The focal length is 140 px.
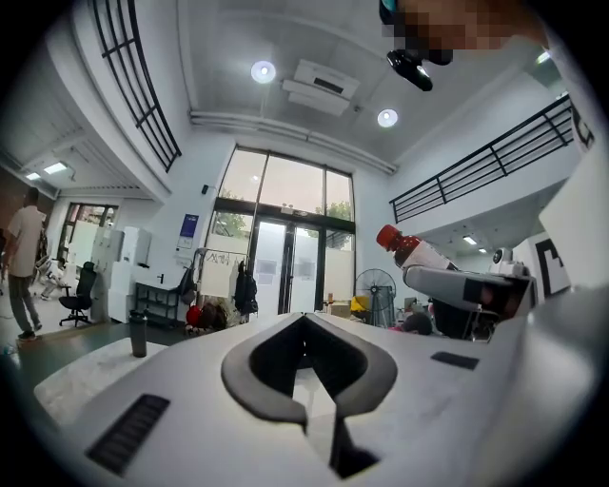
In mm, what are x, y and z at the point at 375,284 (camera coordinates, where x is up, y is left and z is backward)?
(-807, -1410, -2574)

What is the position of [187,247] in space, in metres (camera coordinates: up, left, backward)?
(-0.078, 2.091, -2.216)

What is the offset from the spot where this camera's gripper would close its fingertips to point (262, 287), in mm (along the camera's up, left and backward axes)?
(-846, 834, -2683)

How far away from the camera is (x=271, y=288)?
284.3 centimetres

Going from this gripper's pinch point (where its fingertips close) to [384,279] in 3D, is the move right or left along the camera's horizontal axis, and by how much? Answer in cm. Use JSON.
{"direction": "right", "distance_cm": 153.4}

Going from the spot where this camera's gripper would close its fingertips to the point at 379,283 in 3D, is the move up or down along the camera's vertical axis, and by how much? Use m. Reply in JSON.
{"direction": "down", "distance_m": 0.728}

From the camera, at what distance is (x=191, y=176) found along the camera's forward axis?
97.14 inches

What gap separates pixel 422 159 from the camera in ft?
10.12

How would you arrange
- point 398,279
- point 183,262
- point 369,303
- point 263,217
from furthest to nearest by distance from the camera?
point 398,279, point 263,217, point 369,303, point 183,262

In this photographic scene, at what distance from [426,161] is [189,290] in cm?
623.9

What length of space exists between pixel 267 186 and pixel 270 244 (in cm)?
142.9

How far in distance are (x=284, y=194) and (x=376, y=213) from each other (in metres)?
2.55

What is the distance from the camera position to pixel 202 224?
238.6cm

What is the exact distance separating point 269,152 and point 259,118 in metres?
0.94

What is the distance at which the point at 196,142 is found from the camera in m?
2.63

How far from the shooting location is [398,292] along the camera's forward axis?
3.39 metres

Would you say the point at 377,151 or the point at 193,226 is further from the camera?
the point at 377,151

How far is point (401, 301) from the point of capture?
335.7 cm

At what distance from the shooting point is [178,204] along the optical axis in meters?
2.29

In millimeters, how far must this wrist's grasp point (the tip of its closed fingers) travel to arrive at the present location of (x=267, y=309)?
3005

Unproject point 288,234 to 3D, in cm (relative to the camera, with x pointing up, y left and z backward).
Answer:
(20.3, 31.5, -319.2)

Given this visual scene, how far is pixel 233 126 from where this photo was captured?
274.4 centimetres

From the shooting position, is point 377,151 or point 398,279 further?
point 377,151

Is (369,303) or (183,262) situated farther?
(369,303)

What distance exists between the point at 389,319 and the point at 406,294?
1.17m

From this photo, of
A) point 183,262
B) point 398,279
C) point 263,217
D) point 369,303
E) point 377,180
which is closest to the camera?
point 183,262

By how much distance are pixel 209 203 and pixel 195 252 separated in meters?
1.01
